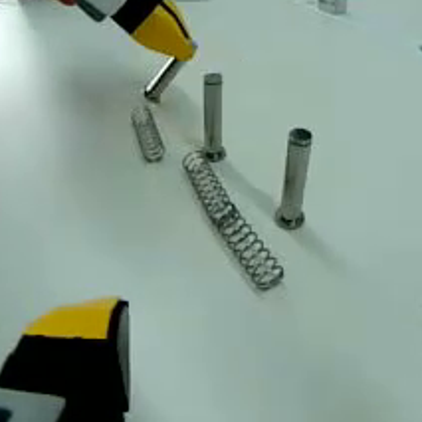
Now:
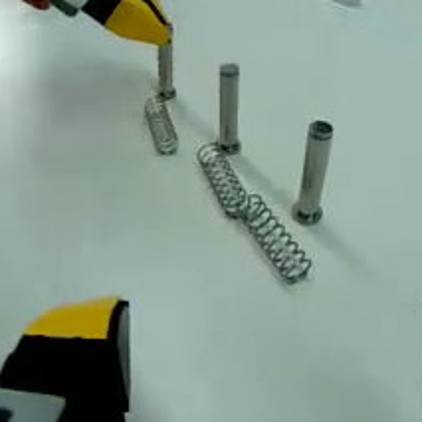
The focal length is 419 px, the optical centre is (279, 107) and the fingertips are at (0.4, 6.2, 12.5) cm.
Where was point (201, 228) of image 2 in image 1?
[187, 234]
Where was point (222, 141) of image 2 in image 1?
[207, 149]
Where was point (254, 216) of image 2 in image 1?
[228, 224]
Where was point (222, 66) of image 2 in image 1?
[206, 75]
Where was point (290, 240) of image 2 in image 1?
[262, 247]
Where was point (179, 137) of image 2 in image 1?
[165, 145]
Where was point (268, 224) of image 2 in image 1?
[241, 232]
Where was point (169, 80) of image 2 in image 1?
[156, 89]
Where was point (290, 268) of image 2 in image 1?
[262, 274]
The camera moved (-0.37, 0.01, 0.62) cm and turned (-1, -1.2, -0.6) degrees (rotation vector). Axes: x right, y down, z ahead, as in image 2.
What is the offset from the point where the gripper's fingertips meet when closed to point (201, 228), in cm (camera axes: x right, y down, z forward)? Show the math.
In image 1: (187, 234)
Lens distortion: small
With the camera's turn undone = (187, 234) rotated by (1, 1.2, 0.6) degrees = (195, 225)
Shift in x = 195 - 201 = -6 px, too small to triangulate
Depth ~ 20.7 cm
Right of the camera ~ -4.0 cm
Down from the camera ~ 6.2 cm
From the fingertips = (right, down, depth) - fingertips = (-4.0, 6.2, 20.7) - (0.4, 6.2, 12.5) = (-4.4, 0.0, 8.2) cm
Between the fingers? no
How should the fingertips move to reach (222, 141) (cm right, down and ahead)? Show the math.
In image 1: (207, 149)
Lens distortion: small
With the camera's turn undone = (207, 149) rotated by (1, 1.2, 0.6) degrees = (216, 141)
Shift in x = 216 - 222 = -6 px, too small to triangulate
Depth ~ 26.2 cm
Right of the camera = (x - centre x) * depth / focal length = (222 - 279) * 26.2 / 419 = -3.6 cm
Down from the camera = (y - centre y) * depth / focal length = (141 - 107) * 26.2 / 419 = 2.1 cm
From the fingertips = (right, down, depth) - fingertips = (-3.6, 2.1, 26.2) - (0.4, 6.2, 12.5) = (-4.0, -4.1, 13.7) cm
Between the fingers? no
